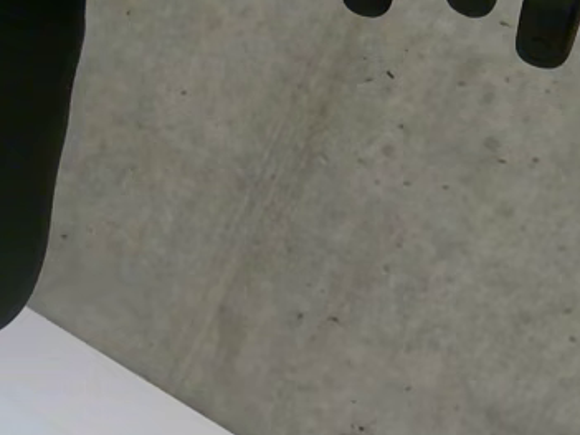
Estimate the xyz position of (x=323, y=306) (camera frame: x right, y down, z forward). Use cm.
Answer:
(3.6, 9.6, 69.6)

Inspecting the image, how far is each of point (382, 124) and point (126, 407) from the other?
394 mm

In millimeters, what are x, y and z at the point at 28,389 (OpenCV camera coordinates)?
(-246, 163, 630)

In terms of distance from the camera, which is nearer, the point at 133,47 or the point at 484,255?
the point at 484,255

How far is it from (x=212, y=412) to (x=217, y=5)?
0.459 m

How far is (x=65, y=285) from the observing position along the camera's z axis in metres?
0.809

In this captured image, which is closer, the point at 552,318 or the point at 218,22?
the point at 552,318

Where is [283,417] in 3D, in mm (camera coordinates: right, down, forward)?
(-7, 219, 706)

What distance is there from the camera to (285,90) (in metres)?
0.721

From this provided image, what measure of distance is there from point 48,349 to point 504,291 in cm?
49.4

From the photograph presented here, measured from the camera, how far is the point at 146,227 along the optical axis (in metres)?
0.773

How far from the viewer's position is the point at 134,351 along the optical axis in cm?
77.3

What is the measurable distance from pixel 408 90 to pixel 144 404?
0.432 meters

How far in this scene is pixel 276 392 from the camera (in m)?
0.710

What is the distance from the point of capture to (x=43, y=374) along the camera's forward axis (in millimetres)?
673

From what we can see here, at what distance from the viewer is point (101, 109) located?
31.53 inches

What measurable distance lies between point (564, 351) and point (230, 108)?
0.438m

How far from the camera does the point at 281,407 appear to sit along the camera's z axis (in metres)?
0.707

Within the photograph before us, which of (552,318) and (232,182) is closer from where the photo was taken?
(552,318)

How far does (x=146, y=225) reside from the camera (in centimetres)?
77.3

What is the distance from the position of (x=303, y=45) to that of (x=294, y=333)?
0.312 m
